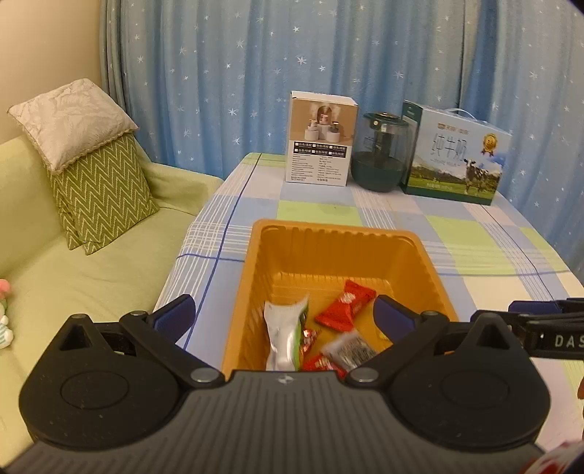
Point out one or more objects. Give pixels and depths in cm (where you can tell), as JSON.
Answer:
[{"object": "grey packet", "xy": [352, 350], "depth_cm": 23.9}, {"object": "dark green glass jar", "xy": [381, 153]}, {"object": "white product box", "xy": [319, 138], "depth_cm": 52.9}, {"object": "orange plastic tray", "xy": [328, 239], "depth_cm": 33.4}, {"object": "red wrapped snack", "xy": [345, 306], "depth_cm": 28.3}, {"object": "milk carton case", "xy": [456, 153], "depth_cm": 51.6}]

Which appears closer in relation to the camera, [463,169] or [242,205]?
[242,205]

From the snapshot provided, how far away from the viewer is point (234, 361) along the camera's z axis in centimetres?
18.3

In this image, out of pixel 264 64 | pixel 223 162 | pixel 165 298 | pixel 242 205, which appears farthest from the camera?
pixel 223 162

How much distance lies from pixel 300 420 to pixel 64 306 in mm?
901

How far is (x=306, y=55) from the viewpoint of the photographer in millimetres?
743

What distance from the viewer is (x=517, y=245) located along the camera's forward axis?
434 millimetres

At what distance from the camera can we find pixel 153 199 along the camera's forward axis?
106.9 cm

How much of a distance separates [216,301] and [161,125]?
1109 mm

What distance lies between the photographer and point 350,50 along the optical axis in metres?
0.686

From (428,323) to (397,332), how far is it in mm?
25

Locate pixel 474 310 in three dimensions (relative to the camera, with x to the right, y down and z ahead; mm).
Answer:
(267, 112, 306)

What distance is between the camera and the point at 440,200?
571mm

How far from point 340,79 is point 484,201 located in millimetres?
562

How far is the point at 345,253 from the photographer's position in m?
0.341

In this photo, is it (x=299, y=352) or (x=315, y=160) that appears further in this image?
(x=315, y=160)

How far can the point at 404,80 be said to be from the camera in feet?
2.339

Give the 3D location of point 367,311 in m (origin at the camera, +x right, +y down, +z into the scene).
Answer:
(0.098, 0.096, 0.306)
